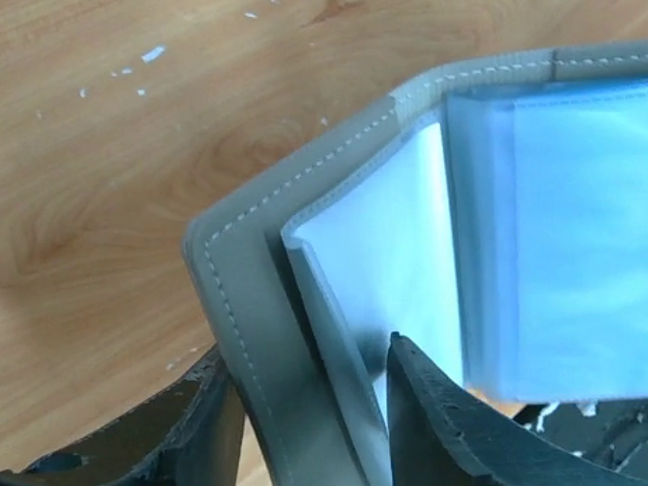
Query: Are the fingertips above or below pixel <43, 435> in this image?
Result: above
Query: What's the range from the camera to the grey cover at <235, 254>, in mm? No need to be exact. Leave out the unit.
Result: 108
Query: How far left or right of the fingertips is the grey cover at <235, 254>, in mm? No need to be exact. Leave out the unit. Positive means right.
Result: -14
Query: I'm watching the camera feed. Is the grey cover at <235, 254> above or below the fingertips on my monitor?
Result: above
